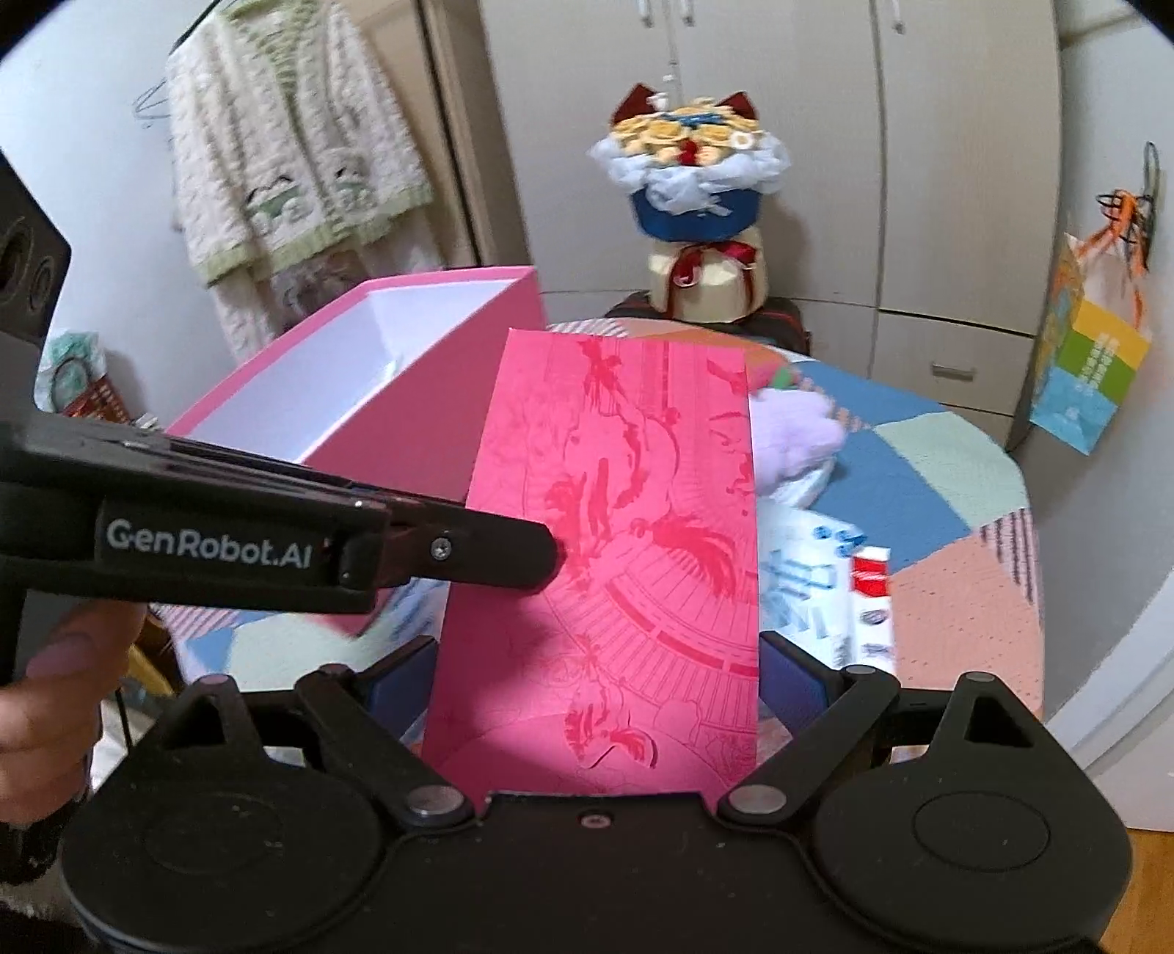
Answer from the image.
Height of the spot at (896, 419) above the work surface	0.0 cm
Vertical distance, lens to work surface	24.0 cm
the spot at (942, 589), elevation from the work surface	0.0 cm
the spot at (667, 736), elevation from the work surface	11.8 cm
